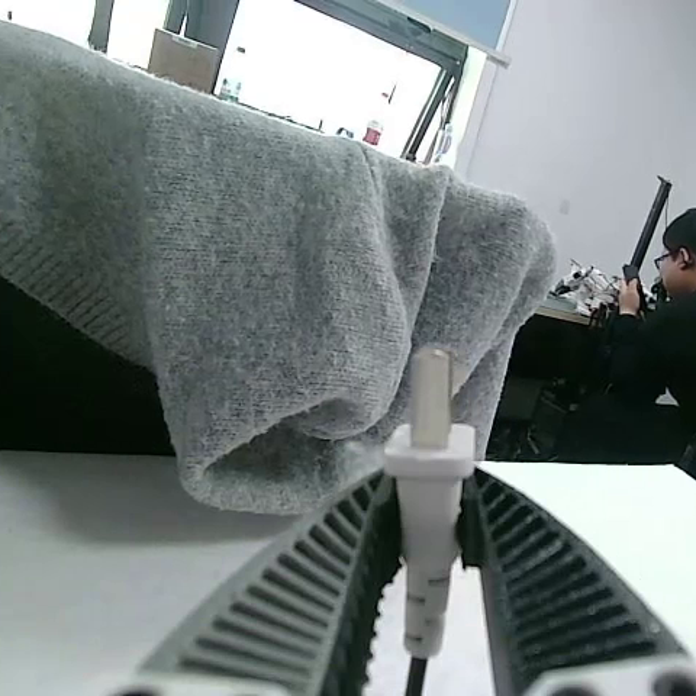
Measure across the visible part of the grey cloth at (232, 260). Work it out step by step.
Actual span ≈ 17.9 cm
Endpoints: (172, 442), (280, 120)
Apparent span = √((280 - 172)² + (442 - 120)²) = 340 px
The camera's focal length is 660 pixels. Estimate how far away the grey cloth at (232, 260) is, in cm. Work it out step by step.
Distance from the camera = focal length · actual span / apparent span = 660 · 17.9 / 340 = 34.7 cm
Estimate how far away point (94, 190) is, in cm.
34.4
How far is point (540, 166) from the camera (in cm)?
258.1
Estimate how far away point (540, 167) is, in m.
2.58
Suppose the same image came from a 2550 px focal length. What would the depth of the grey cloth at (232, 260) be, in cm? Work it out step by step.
Distance from the camera = focal length · actual span / apparent span = 2550 · 17.9 / 340 = 134.2 cm
